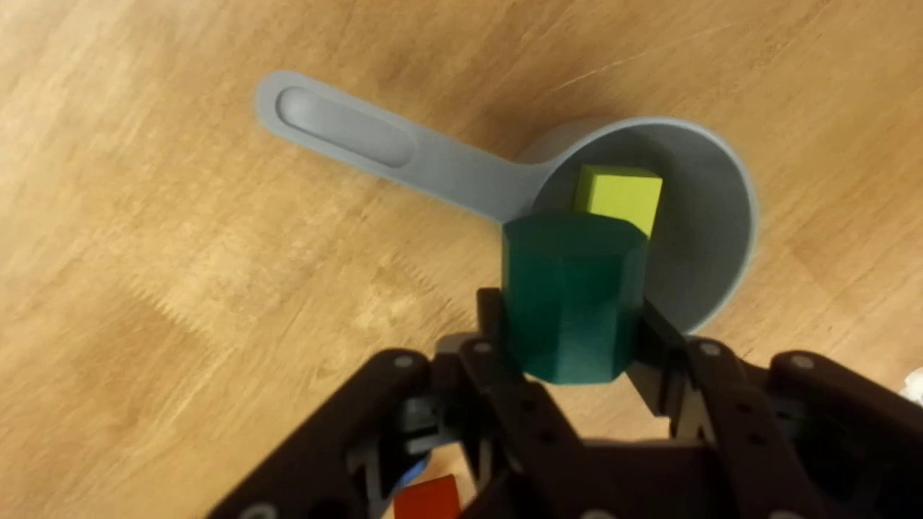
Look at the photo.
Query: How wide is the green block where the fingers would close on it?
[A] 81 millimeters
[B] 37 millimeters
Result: B
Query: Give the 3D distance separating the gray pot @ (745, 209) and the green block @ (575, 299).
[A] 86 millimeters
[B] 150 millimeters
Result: A
